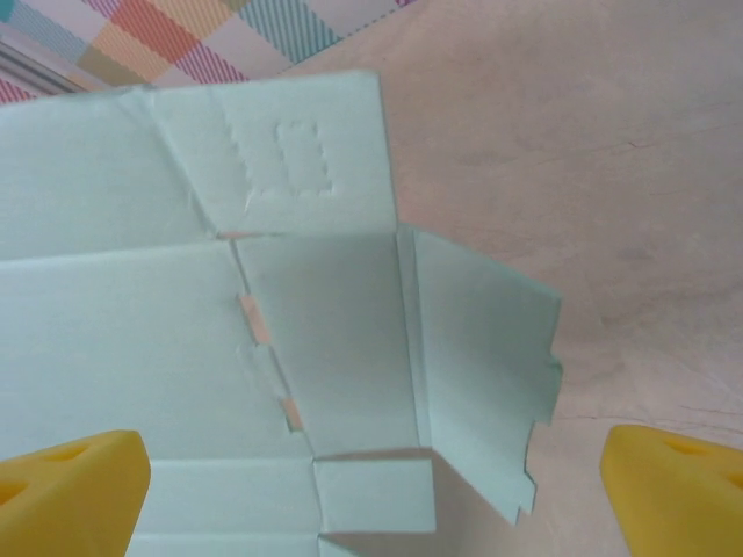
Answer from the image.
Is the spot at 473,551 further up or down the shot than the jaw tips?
down
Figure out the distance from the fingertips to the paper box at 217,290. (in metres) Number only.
0.064
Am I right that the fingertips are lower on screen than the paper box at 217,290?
yes
